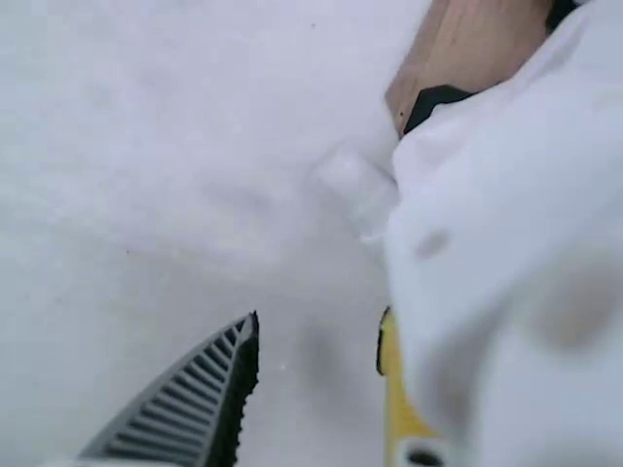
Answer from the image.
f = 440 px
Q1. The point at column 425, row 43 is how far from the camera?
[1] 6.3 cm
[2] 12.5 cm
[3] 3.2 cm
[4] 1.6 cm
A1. [2] 12.5 cm

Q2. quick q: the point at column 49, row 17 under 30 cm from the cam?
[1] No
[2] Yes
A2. [2] Yes

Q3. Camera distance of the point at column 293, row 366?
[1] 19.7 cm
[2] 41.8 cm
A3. [1] 19.7 cm

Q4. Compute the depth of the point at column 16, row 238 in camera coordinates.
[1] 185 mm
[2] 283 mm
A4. [1] 185 mm

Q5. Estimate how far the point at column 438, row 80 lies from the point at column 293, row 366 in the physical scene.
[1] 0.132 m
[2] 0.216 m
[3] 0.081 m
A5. [1] 0.132 m

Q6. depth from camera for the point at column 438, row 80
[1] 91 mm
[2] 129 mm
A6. [2] 129 mm

